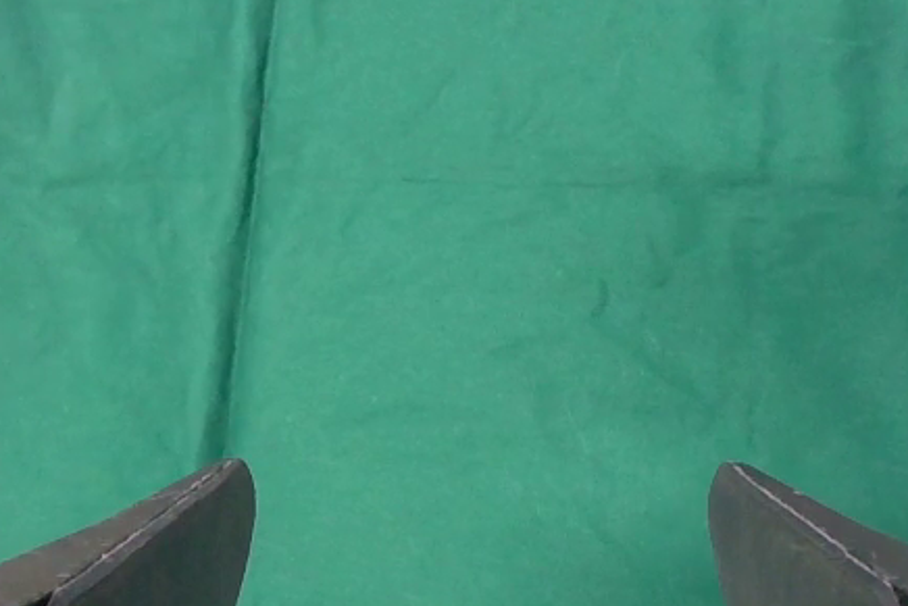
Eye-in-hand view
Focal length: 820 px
[request] Quick check: fingertips to the cloth at pixel (667,173), along the approach axis, how far in millimetres? Say it as you would aloud.
[reply] One hundred eighty-seven millimetres
[request] Is the cloth at pixel (667,173) leftwards compared to the claw? True or false?
[reply] False
